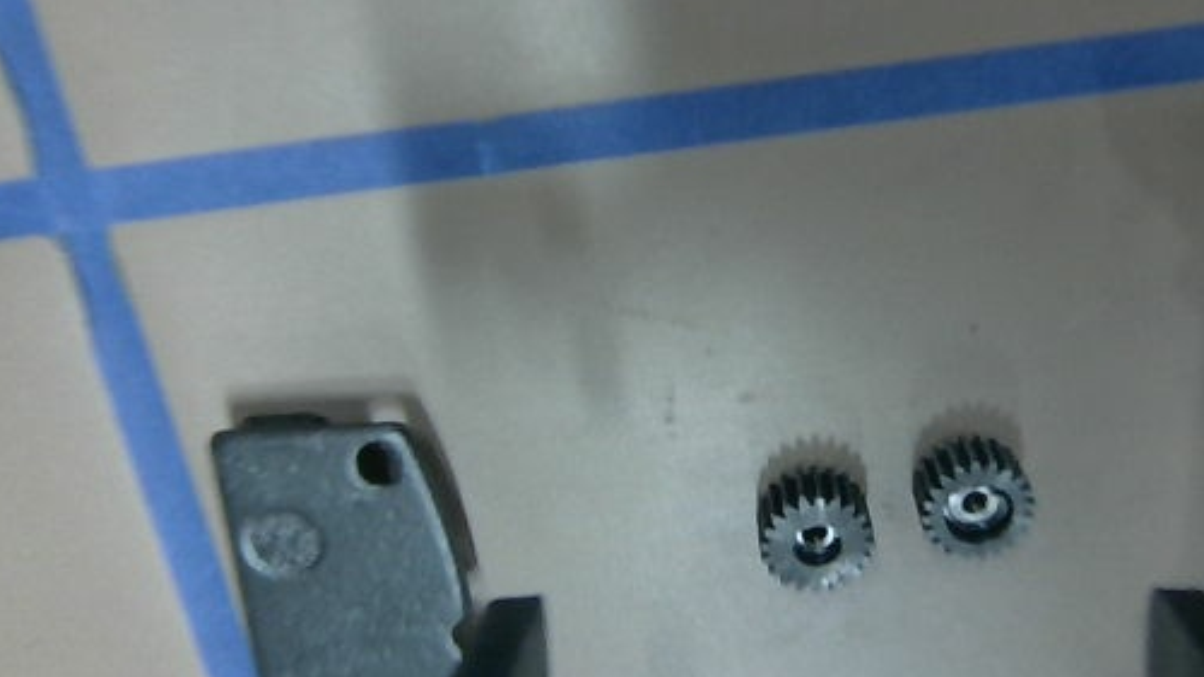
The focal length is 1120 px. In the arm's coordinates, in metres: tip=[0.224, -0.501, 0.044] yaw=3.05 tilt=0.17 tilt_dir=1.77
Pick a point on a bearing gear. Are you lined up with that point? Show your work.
Bearing gear: at (815, 524)
Going straight down, the gripper lands at: (806, 449)
Error right in the image ~ 0.000 m
Error up in the image ~ -0.012 m
Image right, in the arm's axes = (cos(yaw), sin(yaw)) = (cos(3.05), sin(3.05)) = (-0.996, 0.091)
Image up, in the arm's axes = (-sin(yaw), cos(yaw)) = (-0.091, -0.996)
Move = error right * image right + error up * image up = 0.000 * (-0.996, 0.091) + (-0.012) * (-0.091, -0.996) = (0.001, 0.012) m
New position = tip + move = (0.224, -0.501) + (0.001, 0.012) = (0.225, -0.489) m
Distance to move = sqrt(0.001**2 + 0.012**2) = 0.012 m
Lined up (within 0.02 m)? 0.012 < 0.02, so yes
